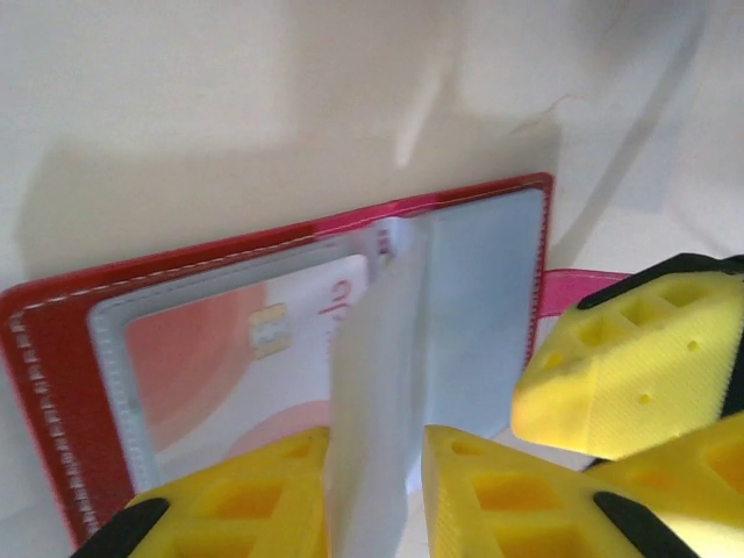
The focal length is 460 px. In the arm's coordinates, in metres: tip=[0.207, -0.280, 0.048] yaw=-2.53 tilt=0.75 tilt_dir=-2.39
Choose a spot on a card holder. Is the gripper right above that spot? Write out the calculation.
Card holder: at (456, 256)
Where the gripper would land: (309, 395)
Offset right in the picture: about 0.055 m
Offset up in the picture: about 0.023 m
Picture right, in the arm's axes = (cos(yaw), sin(yaw)) = (cos(-2.53), sin(-2.53)) = (-0.819, -0.574)
Picture up, in the arm's axes = (-sin(yaw), cos(yaw)) = (0.574, -0.819)
Move = offset right * picture right + offset up * picture up = 0.055 * (-0.819, -0.574) + 0.023 * (0.574, -0.819) = (-0.032, -0.050) m
Target = tip + move = (0.207, -0.280) + (-0.032, -0.050) = (0.175, -0.330) m
Length of the move = sqrt((-0.032)^2 + (-0.050)^2) = 0.059 m
Lined up (within 0.02 m)? 0.059 >= 0.02, so no
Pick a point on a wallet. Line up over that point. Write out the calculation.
Wallet: at (151, 351)
Where the gripper would land: (309, 395)
Offset right in the picture: about -0.032 m
Offset up in the picture: about 0.024 m
Picture right, in the arm's axes = (cos(yaw), sin(yaw)) = (cos(-2.53), sin(-2.53)) = (-0.819, -0.574)
Picture up, in the arm's axes = (-sin(yaw), cos(yaw)) = (0.574, -0.819)
Move = offset right * picture right + offset up * picture up = -0.032 * (-0.819, -0.574) + 0.024 * (0.574, -0.819) = (0.040, -0.001) m
Target = tip + move = (0.207, -0.280) + (0.040, -0.001) = (0.247, -0.281) m
Length of the move = sqrt(0.040^2 + (-0.001)^2) = 0.040 m
Lined up before moving (within 0.02 m)? 0.040 >= 0.02, so no
